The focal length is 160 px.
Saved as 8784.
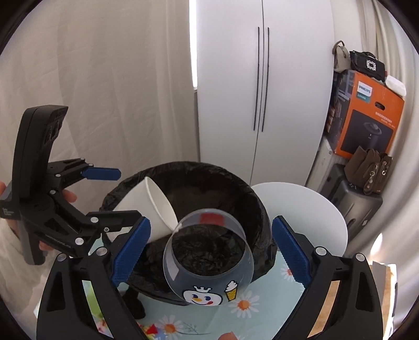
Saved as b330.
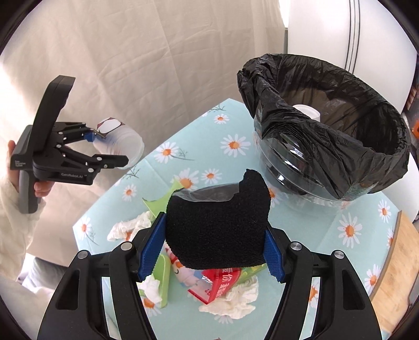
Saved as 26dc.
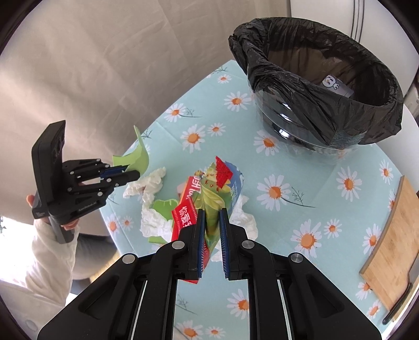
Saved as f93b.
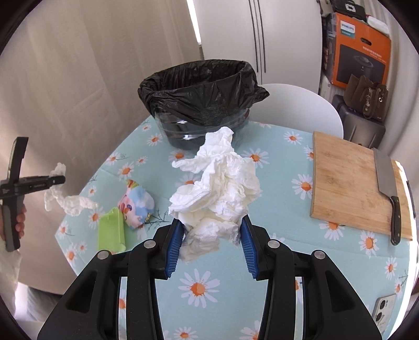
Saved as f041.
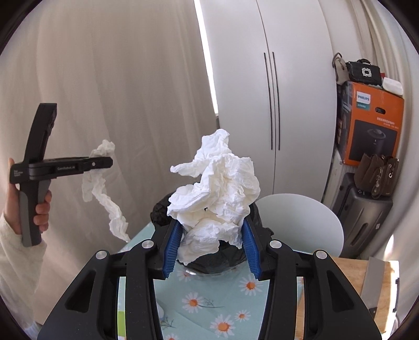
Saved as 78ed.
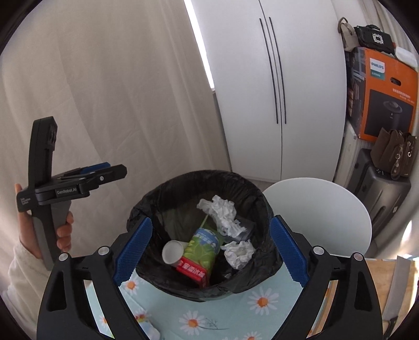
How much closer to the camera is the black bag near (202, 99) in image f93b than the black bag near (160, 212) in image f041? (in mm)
128 mm
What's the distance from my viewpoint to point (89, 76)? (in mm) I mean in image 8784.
About 384 mm
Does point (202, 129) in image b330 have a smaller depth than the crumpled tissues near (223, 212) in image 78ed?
No
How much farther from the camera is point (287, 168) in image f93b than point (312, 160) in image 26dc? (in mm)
66 mm
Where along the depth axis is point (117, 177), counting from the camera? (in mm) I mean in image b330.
About 553 mm
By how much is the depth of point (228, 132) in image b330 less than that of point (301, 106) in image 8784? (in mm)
530 mm
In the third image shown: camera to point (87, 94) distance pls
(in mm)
About 348 mm
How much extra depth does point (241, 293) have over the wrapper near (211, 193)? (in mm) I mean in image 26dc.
About 90 mm
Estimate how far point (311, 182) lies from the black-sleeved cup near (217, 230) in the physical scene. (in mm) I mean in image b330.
About 123 mm
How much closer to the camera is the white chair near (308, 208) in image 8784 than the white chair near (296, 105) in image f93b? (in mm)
67 mm
